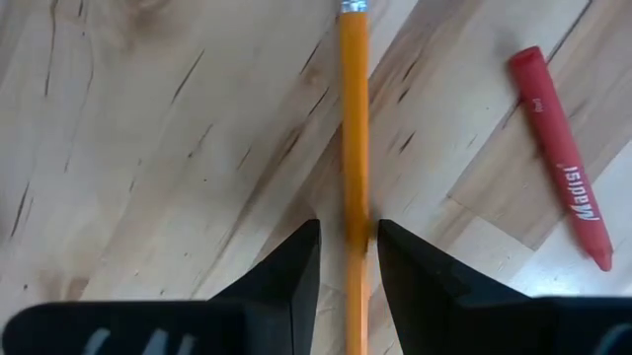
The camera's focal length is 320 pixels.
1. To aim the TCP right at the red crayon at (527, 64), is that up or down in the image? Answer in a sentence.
Go up to aim at the red crayon.
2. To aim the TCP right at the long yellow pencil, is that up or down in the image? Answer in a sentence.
Go up to aim at the long yellow pencil.
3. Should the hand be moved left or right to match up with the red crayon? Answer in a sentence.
It's right for the red crayon.
